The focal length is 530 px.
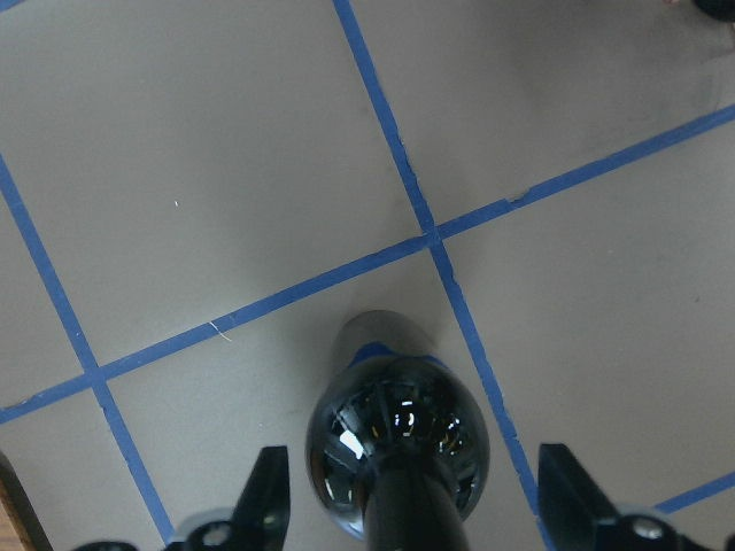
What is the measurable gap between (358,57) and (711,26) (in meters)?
0.23

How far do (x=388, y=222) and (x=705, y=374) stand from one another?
0.791 ft

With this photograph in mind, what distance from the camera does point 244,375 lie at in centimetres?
35.3

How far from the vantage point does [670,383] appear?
36.3cm

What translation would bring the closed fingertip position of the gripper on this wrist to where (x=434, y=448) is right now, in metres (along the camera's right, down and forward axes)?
(0.010, 0.002, 0.025)

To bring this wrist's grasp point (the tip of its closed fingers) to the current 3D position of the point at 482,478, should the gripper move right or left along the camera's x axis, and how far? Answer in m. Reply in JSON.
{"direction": "right", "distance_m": 0.030}

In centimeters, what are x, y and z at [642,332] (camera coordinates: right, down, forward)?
(18.4, 3.7, 36.0)

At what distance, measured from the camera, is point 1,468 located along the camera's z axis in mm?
351

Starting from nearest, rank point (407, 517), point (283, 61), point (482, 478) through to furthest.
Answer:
1. point (407, 517)
2. point (482, 478)
3. point (283, 61)

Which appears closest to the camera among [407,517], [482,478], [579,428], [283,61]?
[407,517]

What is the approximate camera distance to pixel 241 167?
1.120 feet

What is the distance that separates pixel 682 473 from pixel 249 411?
0.989ft

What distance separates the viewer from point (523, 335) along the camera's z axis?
357mm

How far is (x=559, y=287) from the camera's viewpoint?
35.5 cm

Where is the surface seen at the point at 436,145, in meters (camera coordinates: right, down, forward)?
(0.043, -0.086, 0.345)

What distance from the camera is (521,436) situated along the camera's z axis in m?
0.36

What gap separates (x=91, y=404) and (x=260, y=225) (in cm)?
16.3

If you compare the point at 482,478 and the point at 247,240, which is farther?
the point at 247,240

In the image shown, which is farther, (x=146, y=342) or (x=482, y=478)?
(x=146, y=342)

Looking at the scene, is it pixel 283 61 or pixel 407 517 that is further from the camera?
pixel 283 61

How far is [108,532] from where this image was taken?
0.36m

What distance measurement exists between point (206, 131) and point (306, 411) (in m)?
0.19

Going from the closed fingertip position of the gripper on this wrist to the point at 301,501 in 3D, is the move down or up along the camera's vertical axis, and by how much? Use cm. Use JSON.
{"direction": "down", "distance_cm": 9.4}

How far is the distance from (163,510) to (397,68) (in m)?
0.33

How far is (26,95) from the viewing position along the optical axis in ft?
1.09

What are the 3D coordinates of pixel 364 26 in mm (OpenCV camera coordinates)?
(-4, -159, 337)

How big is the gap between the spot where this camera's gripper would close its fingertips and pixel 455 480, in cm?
2.5
